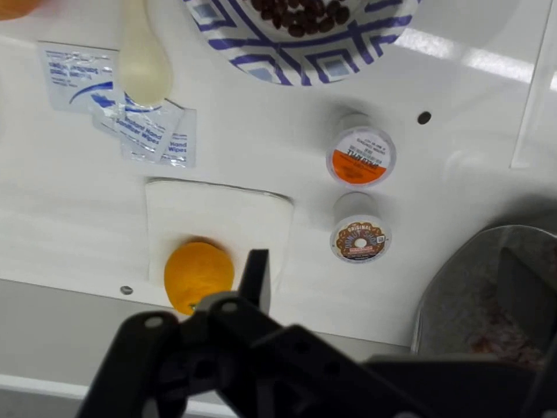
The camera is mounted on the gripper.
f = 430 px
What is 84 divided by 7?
It's 12
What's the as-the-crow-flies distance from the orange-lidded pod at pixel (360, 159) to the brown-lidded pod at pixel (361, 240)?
71 millimetres
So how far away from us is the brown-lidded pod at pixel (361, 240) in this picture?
337 millimetres
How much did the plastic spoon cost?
Can't tell from the photo
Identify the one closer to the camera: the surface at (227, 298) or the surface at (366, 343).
the surface at (227, 298)
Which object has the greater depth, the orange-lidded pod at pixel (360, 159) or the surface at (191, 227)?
the surface at (191, 227)
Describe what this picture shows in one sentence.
A dark robot gripper reaches over a white table holding an orange fruit on a napkin, two coffee pods, wipe packets, a pale spoon, a patterned dish of small dark items and a metal container.
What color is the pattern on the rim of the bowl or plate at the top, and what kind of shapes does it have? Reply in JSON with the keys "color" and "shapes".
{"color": "blue", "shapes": "geometric diamonds"}
